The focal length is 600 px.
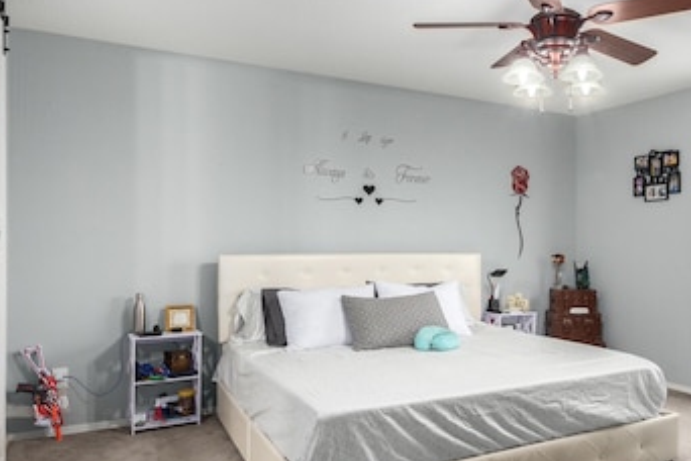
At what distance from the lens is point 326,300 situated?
3.98 m

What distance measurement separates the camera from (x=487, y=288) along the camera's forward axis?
5290 millimetres

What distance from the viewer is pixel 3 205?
137 inches

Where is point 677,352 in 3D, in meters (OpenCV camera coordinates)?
(2.72, 1.01, 4.49)

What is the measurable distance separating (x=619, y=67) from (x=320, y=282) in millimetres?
2677

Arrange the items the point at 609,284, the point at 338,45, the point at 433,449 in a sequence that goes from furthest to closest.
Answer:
the point at 609,284 > the point at 338,45 > the point at 433,449

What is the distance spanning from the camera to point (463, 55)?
3.99 m

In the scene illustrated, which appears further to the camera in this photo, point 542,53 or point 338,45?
point 338,45

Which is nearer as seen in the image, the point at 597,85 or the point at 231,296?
the point at 597,85

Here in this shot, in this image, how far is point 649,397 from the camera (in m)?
2.93

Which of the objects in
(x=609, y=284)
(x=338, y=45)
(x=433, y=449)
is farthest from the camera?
(x=609, y=284)

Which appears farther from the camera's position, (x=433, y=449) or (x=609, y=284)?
(x=609, y=284)

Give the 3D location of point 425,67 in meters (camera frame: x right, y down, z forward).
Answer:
(0.60, -1.18, 4.33)

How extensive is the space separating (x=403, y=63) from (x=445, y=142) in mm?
1040

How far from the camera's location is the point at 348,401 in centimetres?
250

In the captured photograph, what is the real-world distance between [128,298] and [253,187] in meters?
1.10

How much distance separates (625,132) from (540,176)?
2.88 ft

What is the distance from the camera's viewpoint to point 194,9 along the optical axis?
354 centimetres

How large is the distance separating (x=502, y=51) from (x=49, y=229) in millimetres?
3053

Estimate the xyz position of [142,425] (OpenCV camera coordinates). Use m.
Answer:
(-1.23, 1.24, 4.10)

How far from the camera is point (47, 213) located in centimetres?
414

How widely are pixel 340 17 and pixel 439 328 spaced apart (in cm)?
191

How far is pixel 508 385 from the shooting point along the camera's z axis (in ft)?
8.71
